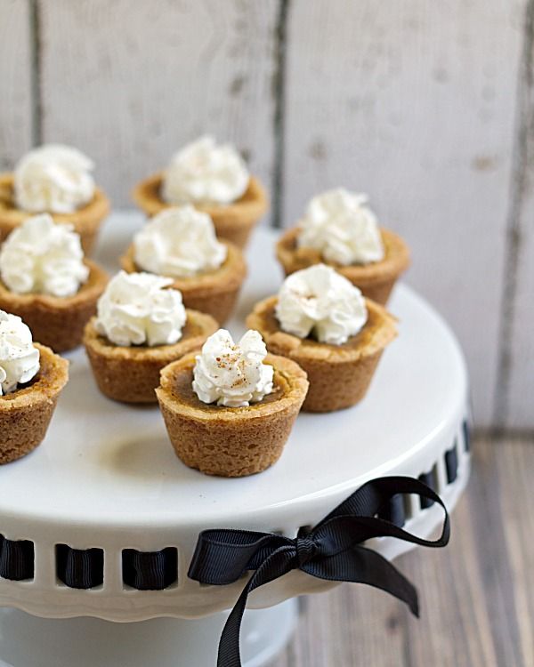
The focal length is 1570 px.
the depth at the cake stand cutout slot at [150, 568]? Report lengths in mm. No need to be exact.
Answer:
531
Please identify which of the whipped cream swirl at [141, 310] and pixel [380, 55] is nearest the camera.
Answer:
whipped cream swirl at [141, 310]
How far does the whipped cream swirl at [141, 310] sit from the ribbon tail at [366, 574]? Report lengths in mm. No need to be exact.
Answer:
126
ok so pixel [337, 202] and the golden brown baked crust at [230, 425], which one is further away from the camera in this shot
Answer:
pixel [337, 202]
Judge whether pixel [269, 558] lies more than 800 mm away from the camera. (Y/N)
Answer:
N
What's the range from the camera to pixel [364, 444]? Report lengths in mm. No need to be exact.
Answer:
576
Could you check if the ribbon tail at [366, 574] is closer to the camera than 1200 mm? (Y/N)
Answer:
Y
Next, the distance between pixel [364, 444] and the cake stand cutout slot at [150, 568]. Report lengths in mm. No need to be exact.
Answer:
96
